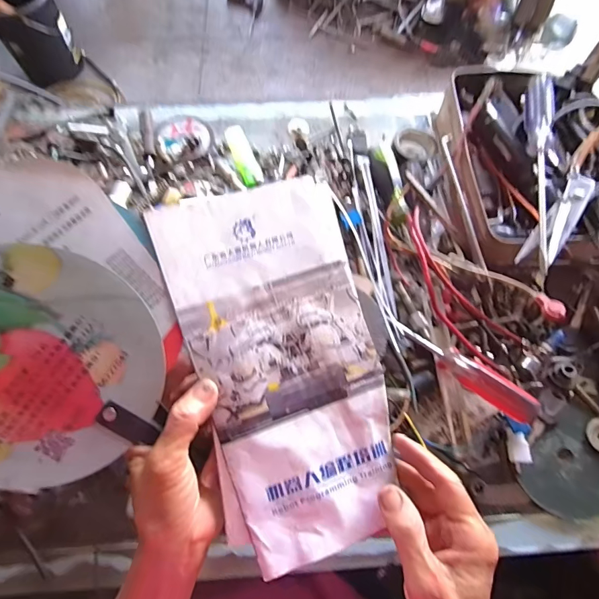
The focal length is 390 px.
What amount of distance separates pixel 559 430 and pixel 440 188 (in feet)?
0.905

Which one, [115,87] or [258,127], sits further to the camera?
[115,87]

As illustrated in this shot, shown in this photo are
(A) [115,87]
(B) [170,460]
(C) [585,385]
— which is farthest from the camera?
(A) [115,87]

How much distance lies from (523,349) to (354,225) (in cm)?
21.5

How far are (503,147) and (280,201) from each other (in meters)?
0.278

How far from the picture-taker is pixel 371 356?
297mm

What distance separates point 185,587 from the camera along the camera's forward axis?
281mm

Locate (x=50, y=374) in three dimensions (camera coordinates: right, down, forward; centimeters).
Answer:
(-16.4, 5.0, 26.2)

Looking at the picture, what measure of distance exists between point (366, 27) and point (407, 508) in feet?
7.767

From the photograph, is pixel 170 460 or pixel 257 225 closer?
pixel 170 460

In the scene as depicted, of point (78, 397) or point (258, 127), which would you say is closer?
point (78, 397)

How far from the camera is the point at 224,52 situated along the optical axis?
1.967 meters

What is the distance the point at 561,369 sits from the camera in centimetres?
38.1

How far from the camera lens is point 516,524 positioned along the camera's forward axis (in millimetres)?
344

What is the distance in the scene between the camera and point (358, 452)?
0.288m

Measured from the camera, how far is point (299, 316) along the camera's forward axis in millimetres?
296

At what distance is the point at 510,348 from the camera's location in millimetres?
399

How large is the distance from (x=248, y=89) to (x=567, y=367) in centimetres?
187.7

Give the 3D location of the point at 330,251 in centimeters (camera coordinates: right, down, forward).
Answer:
(2.4, -3.7, 30.8)

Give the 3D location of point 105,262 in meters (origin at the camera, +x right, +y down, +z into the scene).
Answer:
(-0.132, -0.025, 0.270)

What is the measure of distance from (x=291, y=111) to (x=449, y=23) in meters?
2.125

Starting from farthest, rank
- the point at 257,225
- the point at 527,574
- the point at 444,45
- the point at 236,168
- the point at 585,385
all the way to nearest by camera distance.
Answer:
the point at 444,45
the point at 527,574
the point at 236,168
the point at 585,385
the point at 257,225

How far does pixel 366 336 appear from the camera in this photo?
299 millimetres
